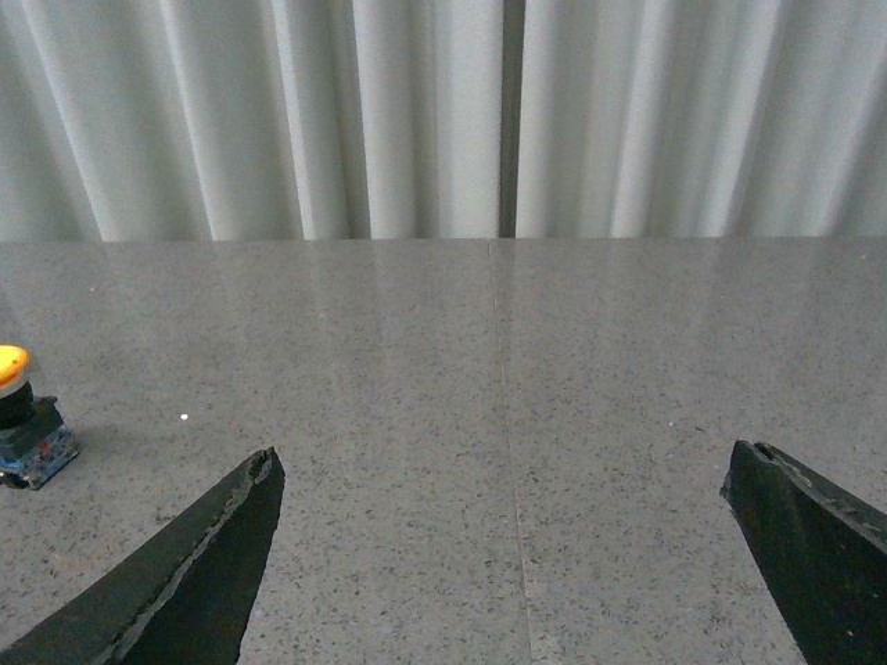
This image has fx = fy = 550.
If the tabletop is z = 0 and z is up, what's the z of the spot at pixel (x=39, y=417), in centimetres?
~4 centimeters
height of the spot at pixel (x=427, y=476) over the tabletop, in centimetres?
~0 centimeters
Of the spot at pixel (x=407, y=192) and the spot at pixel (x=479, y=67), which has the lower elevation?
the spot at pixel (x=407, y=192)
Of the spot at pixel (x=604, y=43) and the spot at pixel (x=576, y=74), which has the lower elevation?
the spot at pixel (x=576, y=74)
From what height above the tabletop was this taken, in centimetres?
~23 centimeters
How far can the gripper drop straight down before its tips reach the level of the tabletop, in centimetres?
~16 centimeters
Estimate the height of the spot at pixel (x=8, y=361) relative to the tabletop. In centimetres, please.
~8 centimeters
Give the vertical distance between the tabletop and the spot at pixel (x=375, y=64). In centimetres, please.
~19 centimeters
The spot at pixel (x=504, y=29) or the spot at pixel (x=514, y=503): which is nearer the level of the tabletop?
the spot at pixel (x=514, y=503)
